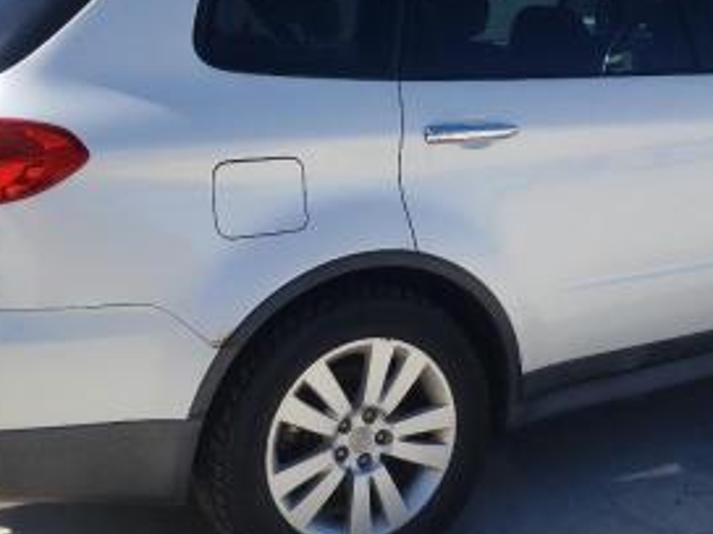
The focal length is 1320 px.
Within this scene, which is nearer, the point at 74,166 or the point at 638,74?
the point at 74,166

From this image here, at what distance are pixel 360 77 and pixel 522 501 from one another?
1.42m

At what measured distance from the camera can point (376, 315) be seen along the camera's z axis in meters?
3.30

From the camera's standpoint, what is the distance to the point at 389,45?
3.35m

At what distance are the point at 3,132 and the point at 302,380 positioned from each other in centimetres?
92

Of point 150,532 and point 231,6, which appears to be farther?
point 150,532

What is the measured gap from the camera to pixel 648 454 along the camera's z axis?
420 centimetres

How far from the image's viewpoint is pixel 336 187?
10.5 feet

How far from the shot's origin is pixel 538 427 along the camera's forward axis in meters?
4.49

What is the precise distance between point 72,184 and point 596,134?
55.1 inches

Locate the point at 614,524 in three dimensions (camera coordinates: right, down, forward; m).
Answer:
(0.73, 0.73, 3.73)

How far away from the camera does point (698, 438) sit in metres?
4.29

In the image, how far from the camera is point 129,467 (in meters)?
3.19

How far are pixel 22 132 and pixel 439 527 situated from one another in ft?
4.99

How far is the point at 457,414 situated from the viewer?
3509 millimetres

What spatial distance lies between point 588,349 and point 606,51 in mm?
849

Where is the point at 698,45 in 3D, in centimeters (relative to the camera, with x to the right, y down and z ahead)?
(100, -65, 377)

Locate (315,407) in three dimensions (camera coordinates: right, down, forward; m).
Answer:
(-0.10, 0.35, 3.37)

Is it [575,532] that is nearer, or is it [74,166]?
[74,166]

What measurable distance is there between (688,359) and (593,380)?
1.12 feet

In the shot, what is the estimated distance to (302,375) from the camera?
3.28 metres
